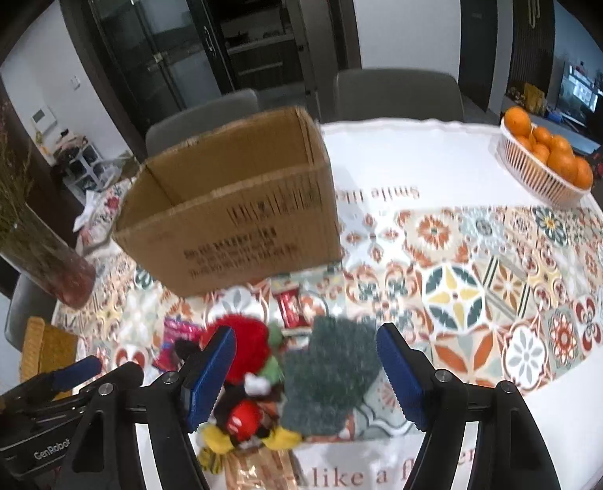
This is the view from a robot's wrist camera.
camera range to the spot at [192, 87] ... 1.19 m
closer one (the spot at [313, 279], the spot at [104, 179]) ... The spot at [313, 279]
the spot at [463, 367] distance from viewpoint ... 0.20 m
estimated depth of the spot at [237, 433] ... 0.18 m
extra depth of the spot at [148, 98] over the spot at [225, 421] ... 0.99 m
